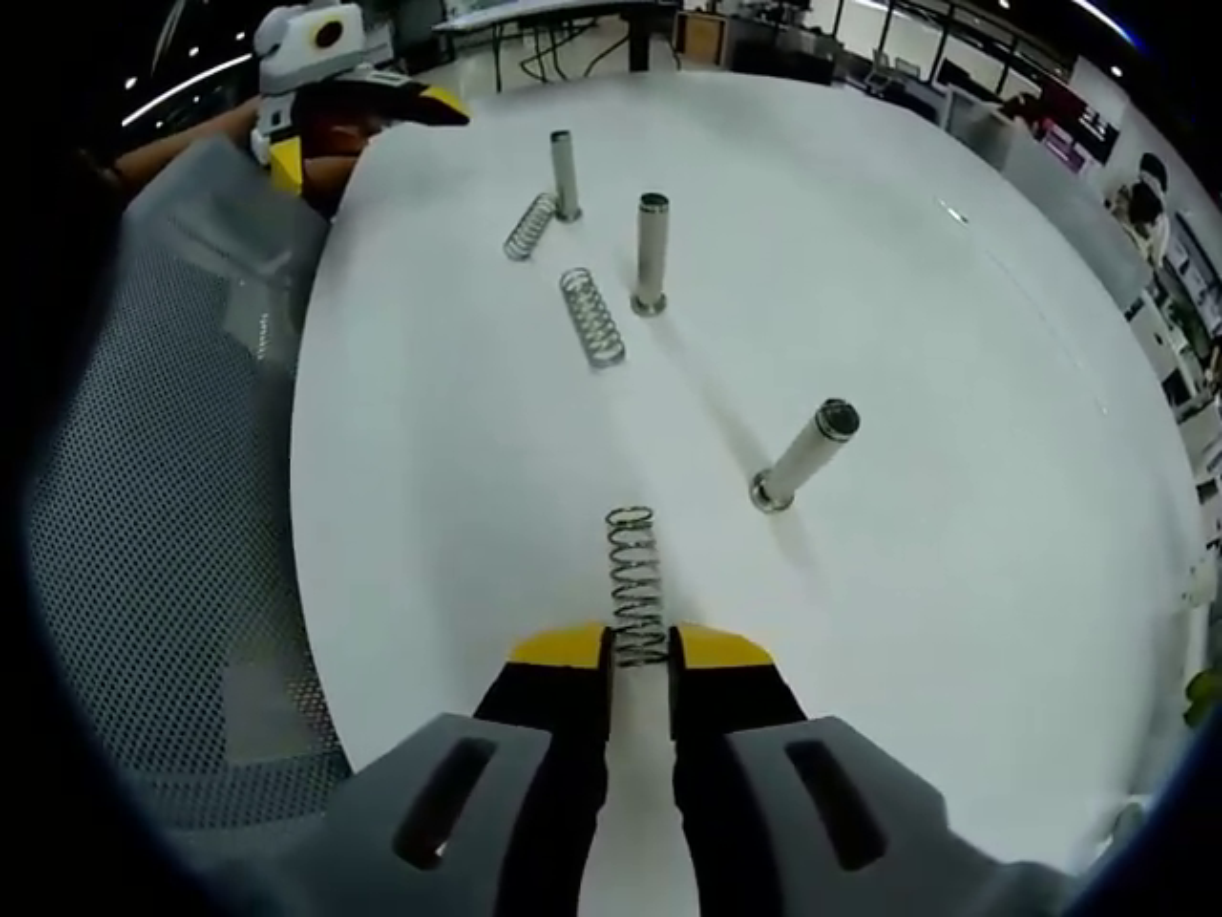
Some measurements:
Prompt: Would the spring located at (638, 625) go between two walls 3 centimeters apart?
Response: yes

Prompt: Report the depth value at the spring located at (638, 625). Use cm. Round it. Number only.
Response: 12

